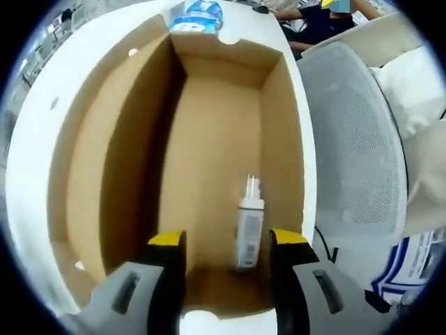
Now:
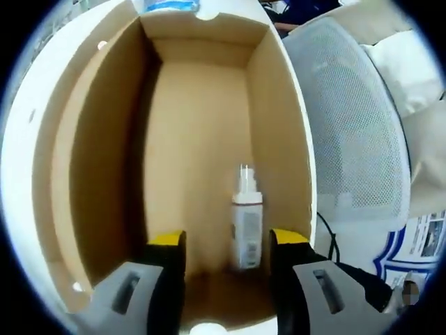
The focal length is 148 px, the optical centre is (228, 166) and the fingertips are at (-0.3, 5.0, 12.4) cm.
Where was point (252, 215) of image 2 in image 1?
[254, 218]
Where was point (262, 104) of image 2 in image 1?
[271, 123]
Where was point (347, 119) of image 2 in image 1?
[351, 139]
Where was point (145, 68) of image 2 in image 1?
[172, 79]
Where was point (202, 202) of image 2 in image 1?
[211, 204]
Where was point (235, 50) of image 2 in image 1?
[253, 72]
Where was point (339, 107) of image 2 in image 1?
[344, 127]
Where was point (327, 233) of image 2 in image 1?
[323, 247]
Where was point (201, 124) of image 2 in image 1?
[217, 136]
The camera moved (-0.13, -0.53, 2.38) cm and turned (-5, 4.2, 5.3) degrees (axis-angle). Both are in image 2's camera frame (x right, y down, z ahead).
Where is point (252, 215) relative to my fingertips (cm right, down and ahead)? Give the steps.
Match in image 1: (254, 218)
Lens distortion: too large to triangulate
Depth by eye ≈ 13.4 cm
Right of the camera ≈ 2.3 cm
Down from the camera ≈ 4.7 cm
From the fingertips = (right, down, depth) - fingertips = (2.3, 4.7, 13.4) - (-0.3, 5.0, 12.4) = (2.6, -0.3, 1.0) cm
Between the fingers? maybe
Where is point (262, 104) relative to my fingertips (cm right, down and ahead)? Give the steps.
Match in image 1: (271, 123)
Lens distortion: small
With the camera's turn undone = (271, 123) rotated by (5, -4.2, -5.3) degrees = (256, 106)
Disparity in x = 256 - 262 = -6 px, too small to triangulate
Depth by eye ≈ 14.6 cm
Right of the camera ≈ 3.7 cm
Down from the camera ≈ -6.6 cm
From the fingertips = (right, down, depth) - fingertips = (3.7, -6.6, 14.6) - (-0.3, 5.0, 12.4) = (4.0, -11.6, 2.2) cm
Between the fingers? no
